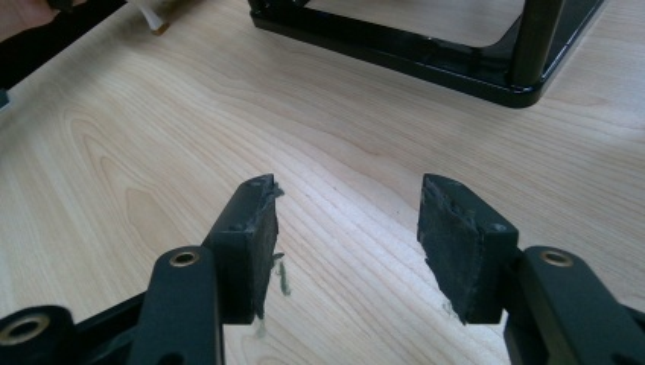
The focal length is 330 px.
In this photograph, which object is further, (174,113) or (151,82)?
(151,82)

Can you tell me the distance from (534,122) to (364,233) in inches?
4.63

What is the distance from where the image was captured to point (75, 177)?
286mm

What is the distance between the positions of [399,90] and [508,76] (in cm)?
6.8

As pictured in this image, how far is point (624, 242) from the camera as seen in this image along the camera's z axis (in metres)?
0.146

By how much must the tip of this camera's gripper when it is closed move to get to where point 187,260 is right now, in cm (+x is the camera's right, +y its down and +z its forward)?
(-3.7, 1.0, -4.3)

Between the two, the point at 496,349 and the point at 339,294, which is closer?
the point at 496,349

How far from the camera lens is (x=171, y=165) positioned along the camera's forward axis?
0.258 meters

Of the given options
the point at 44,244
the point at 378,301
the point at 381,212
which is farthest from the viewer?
the point at 44,244

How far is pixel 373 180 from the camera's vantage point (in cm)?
19.9

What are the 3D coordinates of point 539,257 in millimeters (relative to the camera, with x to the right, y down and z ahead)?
(44, 15, 66)

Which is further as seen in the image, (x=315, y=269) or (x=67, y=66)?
(x=67, y=66)

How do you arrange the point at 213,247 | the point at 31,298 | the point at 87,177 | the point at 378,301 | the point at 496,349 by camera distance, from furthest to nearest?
the point at 87,177 > the point at 31,298 > the point at 378,301 > the point at 496,349 > the point at 213,247

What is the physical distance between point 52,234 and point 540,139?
34.5cm

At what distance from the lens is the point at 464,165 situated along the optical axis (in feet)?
0.616

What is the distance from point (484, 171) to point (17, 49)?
0.592 metres

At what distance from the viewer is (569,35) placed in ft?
0.657

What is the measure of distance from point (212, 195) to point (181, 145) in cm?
6.6

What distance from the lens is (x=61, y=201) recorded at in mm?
274

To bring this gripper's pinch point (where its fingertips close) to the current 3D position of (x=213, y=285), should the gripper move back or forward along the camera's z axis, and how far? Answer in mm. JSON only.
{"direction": "back", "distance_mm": 51}

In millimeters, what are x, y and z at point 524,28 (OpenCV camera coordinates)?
(101, -77, 164)

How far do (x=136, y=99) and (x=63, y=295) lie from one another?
188 millimetres

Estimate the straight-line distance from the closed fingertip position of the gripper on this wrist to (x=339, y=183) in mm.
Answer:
93

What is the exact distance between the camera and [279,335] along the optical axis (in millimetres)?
167

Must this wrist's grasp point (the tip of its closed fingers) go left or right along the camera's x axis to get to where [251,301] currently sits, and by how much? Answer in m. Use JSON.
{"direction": "left", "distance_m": 0.024}

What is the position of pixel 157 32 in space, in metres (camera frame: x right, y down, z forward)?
(-0.192, -0.175, 0.384)

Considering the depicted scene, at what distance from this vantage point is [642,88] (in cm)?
18.2
